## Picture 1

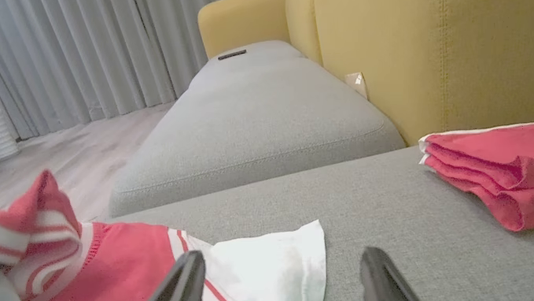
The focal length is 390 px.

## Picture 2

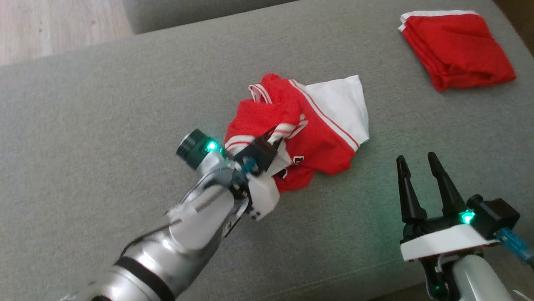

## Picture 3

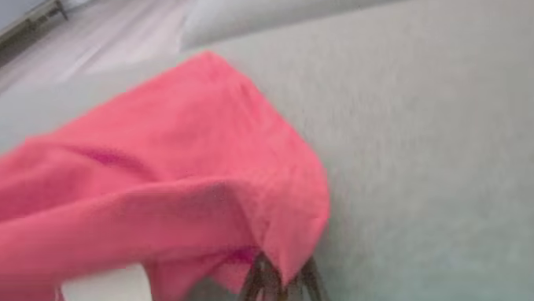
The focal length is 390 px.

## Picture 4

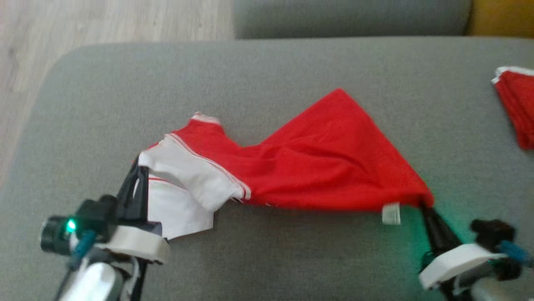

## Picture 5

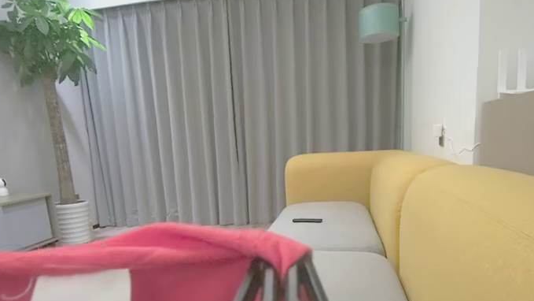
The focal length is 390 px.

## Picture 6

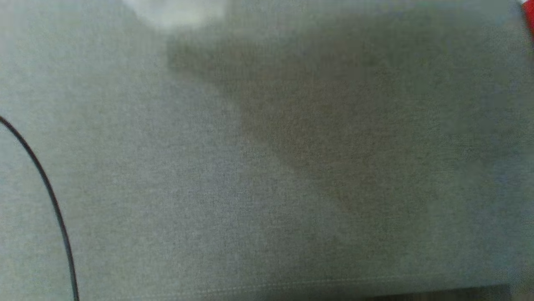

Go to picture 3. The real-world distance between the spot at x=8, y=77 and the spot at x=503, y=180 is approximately 2.55 meters.
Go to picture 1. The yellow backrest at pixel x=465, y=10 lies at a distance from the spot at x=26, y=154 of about 3.41 meters.
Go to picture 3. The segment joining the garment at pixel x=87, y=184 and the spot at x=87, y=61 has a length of 2.02 meters.
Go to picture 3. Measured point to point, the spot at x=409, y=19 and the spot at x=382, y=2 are 0.28 meters apart.
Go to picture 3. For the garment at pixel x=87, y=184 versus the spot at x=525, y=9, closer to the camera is the garment at pixel x=87, y=184.
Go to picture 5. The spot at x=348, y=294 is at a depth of 0.99 meters.
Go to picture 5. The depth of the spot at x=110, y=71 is 3.96 meters.
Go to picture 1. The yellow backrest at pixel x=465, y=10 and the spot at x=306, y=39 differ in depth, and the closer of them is the yellow backrest at pixel x=465, y=10.
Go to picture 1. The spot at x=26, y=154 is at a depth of 3.17 meters.
